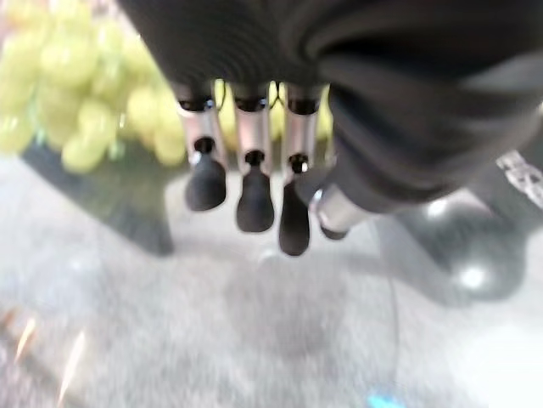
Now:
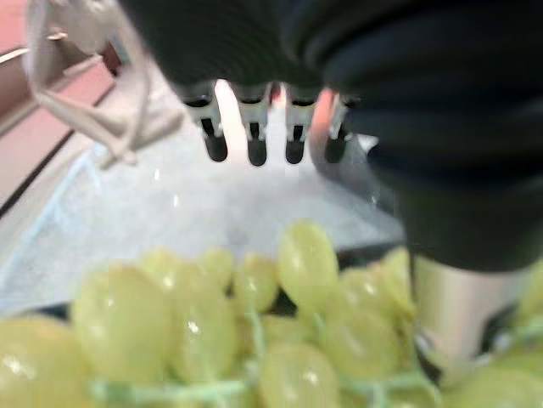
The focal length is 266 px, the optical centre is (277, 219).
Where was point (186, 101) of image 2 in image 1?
on the gripper
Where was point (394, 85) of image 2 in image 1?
on the gripper
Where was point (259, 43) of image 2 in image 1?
on the gripper
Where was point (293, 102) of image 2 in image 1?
on the gripper
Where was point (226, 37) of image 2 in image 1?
on the gripper
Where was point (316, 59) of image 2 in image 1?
on the gripper
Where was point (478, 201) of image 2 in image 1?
on the gripper
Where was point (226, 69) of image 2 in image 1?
on the gripper
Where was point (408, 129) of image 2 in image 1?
on the gripper
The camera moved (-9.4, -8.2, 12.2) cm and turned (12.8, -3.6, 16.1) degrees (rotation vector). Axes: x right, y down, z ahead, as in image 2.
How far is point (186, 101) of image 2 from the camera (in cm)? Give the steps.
Match in image 1: it moves with the camera, so can't triangulate
Depth by eye ≈ 10.6 cm
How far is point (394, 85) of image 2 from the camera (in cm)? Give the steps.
Match in image 1: it moves with the camera, so can't triangulate
Depth by eye ≈ 4.8 cm
